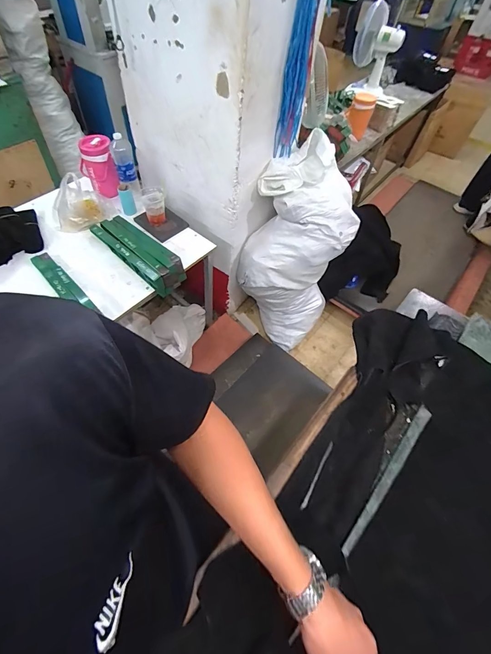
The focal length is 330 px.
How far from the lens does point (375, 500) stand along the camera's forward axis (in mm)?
608

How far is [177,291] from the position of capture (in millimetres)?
2051

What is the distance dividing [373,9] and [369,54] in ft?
0.744

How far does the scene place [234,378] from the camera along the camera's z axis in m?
1.694

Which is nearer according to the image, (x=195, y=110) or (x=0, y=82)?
(x=195, y=110)

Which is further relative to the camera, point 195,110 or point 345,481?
point 195,110

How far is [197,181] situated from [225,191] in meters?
0.169

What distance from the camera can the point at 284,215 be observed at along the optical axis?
4.319 feet

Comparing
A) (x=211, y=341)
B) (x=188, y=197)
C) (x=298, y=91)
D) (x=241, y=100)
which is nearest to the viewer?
(x=241, y=100)

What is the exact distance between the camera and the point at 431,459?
642 millimetres

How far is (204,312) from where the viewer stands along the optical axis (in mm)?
1785

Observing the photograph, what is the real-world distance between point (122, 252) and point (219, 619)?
41.42 inches

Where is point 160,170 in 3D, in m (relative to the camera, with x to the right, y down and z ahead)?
(-0.394, -0.733, 1.412)

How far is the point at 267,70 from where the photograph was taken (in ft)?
3.173

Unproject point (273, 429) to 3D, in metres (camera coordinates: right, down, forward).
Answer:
(0.119, 0.443, 1.530)

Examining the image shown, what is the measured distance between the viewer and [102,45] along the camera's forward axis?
6.467 ft

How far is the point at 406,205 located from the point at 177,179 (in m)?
1.791

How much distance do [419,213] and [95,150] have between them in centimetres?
216.5

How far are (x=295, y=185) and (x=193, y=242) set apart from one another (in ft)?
1.598

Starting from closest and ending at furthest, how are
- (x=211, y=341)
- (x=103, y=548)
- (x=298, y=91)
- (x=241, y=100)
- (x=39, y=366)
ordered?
(x=39, y=366)
(x=103, y=548)
(x=241, y=100)
(x=298, y=91)
(x=211, y=341)

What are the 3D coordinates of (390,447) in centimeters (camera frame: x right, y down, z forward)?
(27.0, 22.1, 67.0)

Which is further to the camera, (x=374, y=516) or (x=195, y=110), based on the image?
(x=195, y=110)

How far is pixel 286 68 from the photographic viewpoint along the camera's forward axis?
3.338 feet
